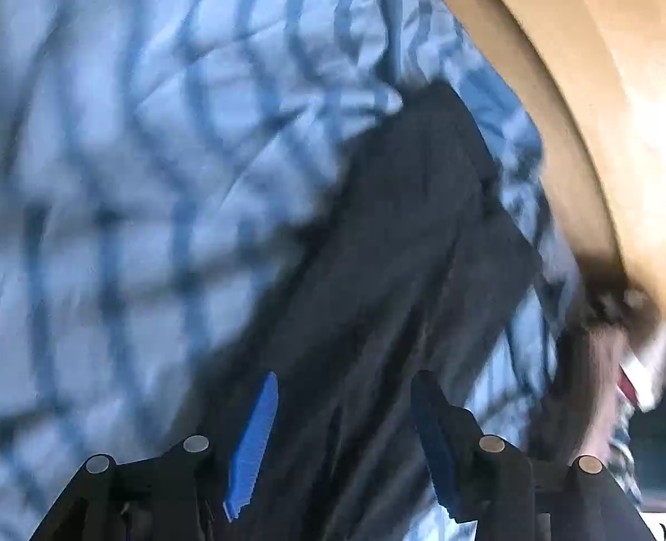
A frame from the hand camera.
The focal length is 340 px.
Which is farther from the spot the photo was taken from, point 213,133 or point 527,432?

Point 527,432.

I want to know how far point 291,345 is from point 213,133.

13.7 cm.

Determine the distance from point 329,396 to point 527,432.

41.5 cm.

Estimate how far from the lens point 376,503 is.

25.2 cm.

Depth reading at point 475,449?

7.3 cm.

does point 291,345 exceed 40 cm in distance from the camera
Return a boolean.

False

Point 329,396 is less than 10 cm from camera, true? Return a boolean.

False

